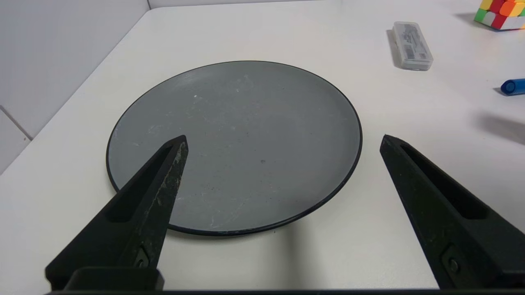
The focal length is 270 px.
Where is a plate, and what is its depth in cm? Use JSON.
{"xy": [135, 111], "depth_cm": 26.4}
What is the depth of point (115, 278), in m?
0.06
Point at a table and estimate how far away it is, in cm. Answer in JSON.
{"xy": [287, 25], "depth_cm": 45.5}
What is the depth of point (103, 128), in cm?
28.3
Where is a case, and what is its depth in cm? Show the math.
Location: (412, 46)
Endpoints: (397, 49), (425, 43)
Apparent size = sqrt((425 - 397)^2 + (49 - 43)^2) = 29 px
Physical size: about 4.1 cm
Depth = focal length * physical size / apparent size = 270 * 4.1 / 29 = 38.2 cm
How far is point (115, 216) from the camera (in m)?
0.07
